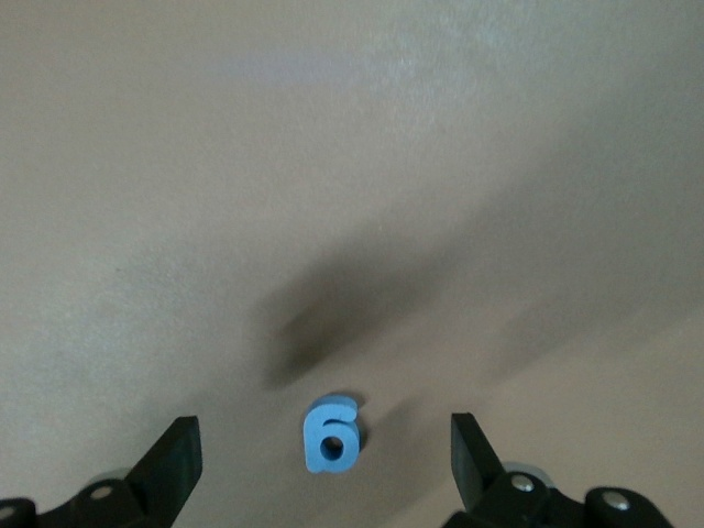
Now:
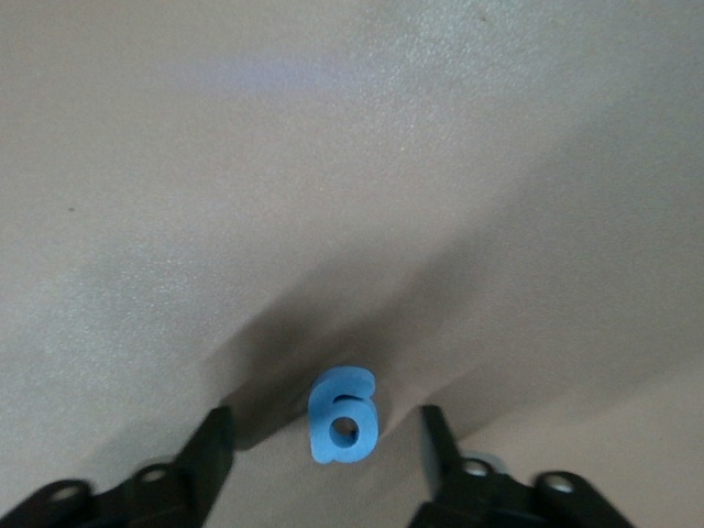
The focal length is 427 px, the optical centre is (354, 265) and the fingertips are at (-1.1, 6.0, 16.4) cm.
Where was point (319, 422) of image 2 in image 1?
[312, 440]
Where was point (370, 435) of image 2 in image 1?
[352, 449]
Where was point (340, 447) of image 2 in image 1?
[328, 459]
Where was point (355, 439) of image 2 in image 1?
[341, 453]
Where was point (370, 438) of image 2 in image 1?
[352, 452]
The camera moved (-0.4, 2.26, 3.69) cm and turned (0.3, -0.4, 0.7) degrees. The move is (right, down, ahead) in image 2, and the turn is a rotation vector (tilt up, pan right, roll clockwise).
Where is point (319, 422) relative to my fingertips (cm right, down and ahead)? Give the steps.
Match in image 1: (312, 440)
Lens distortion: small
Without the rotation = (312, 440) rotated by (-0.3, 0.4, -0.7) degrees = (317, 443)
Disparity in y = 443 - 422 = 21 px
Pixels from centre = 443 - 265 = 178 px
Depth = (focal length * move down - pixels from centre * move ahead) / disparity = (427 * 2.26 - 178 * 3.69) / 21 = (965.02 - 656.82) / 21 = 308.2 / 21 = 14.7 cm
Right of the camera = (x - centre x) * depth / focal length = (319 - 354) * 14.7 / 427 = -1.2 cm
Down from the camera = (y - centre y) * depth / focal length = (422 - 265) * 14.7 / 427 = 5.4 cm
Offset = (right, down, depth) - fingertips = (-1.2, 5.4, 14.7) - (-1.1, 6.0, 16.4) = (-0.1, -0.6, -1.7) cm
Between the fingers? yes
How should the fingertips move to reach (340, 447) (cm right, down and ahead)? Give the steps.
Match in image 1: (328, 459)
Lens distortion: small, but there's too little parallax to triangulate reliably
Depth ~ 14.5 cm
Right of the camera = (x - centre x) * depth / focal length = (340 - 354) * 14.5 / 427 = -0.5 cm
Down from the camera = (y - centre y) * depth / focal length = (447 - 265) * 14.5 / 427 = 6.2 cm
Offset = (right, down, depth) - fingertips = (-0.5, 6.2, 14.5) - (-1.1, 6.0, 16.4) = (0.6, 0.2, -1.9) cm
Between the fingers? yes
